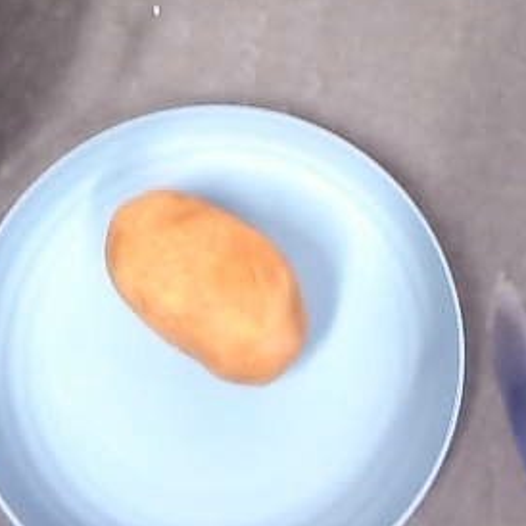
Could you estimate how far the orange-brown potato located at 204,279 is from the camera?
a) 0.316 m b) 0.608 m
a) 0.316 m
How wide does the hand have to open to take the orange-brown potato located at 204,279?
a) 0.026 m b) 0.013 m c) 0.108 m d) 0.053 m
d) 0.053 m
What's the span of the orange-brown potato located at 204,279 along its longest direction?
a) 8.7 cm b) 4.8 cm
a) 8.7 cm
